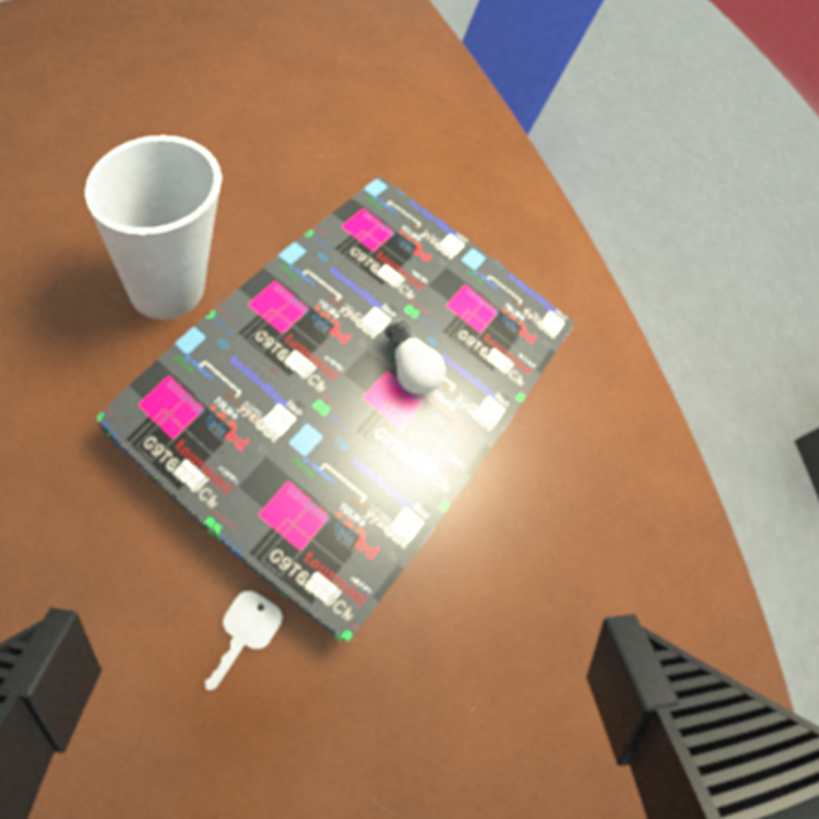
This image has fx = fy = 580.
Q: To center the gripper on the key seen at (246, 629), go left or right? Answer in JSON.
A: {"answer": "left"}
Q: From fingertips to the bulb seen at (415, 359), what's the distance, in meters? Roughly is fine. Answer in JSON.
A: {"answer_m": 0.21}
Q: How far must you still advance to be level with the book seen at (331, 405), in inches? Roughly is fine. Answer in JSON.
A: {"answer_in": 8}
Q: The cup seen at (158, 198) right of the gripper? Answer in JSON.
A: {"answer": false}
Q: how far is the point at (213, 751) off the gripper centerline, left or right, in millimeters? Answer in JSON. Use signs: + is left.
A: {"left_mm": 76}
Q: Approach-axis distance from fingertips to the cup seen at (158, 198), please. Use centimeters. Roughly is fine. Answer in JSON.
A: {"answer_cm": 24}
